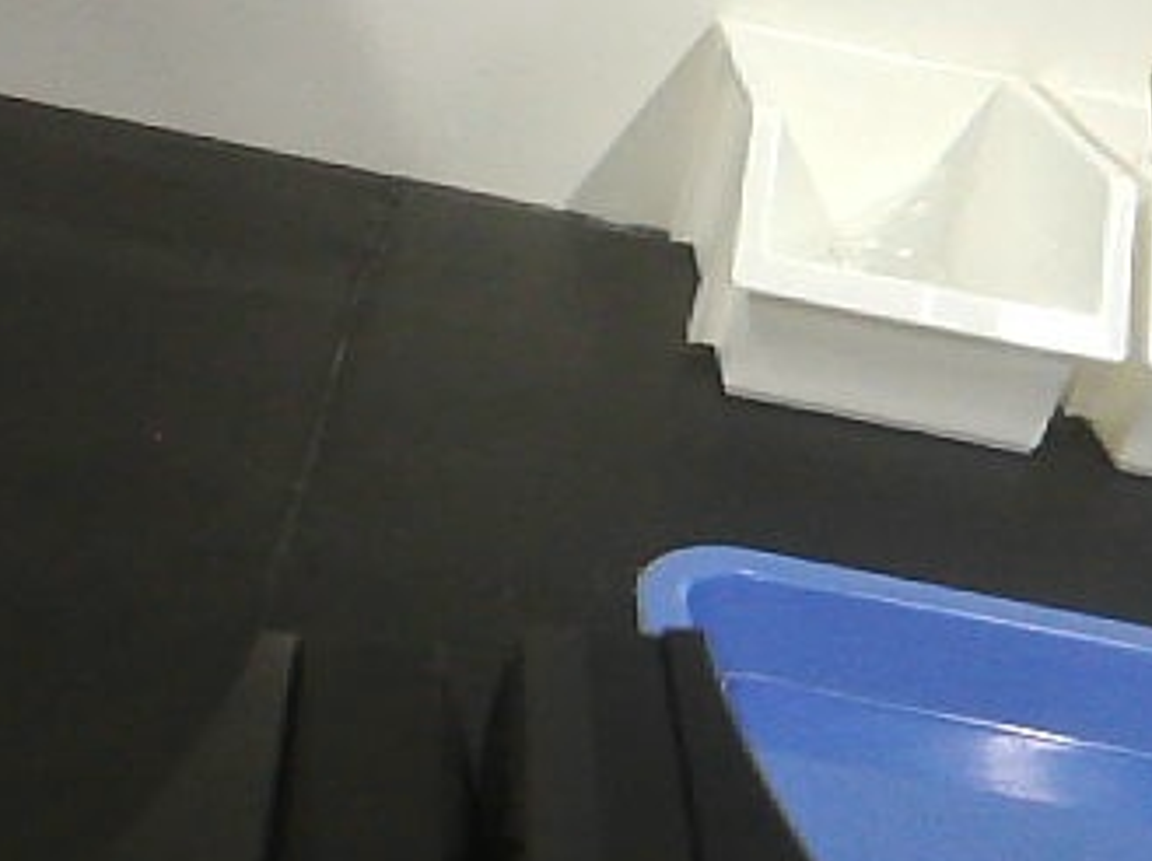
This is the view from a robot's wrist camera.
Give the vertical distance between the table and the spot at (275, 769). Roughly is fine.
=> 20 centimetres.
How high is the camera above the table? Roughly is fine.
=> 27 centimetres.
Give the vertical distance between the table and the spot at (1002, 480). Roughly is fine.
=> 0 centimetres.
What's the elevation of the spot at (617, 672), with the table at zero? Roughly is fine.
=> 21 centimetres.
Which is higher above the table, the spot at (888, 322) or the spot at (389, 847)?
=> The spot at (389, 847).
